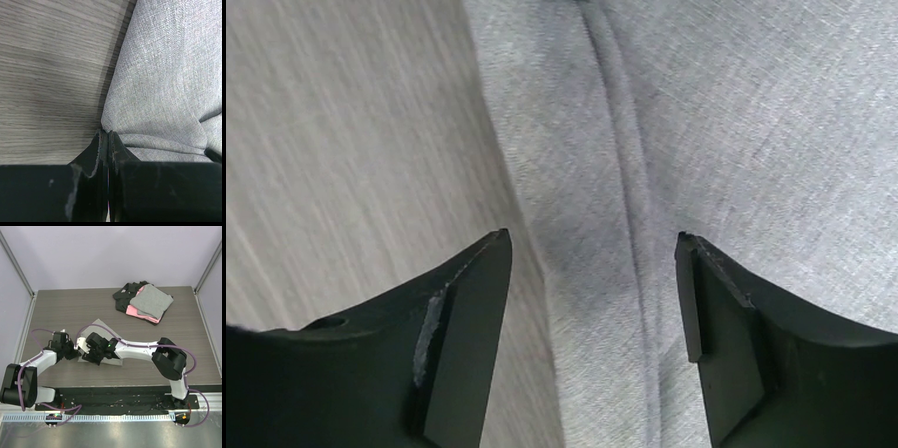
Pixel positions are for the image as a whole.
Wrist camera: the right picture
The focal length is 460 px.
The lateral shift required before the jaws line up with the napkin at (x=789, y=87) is 8 cm right.
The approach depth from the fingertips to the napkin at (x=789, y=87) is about 7 cm.
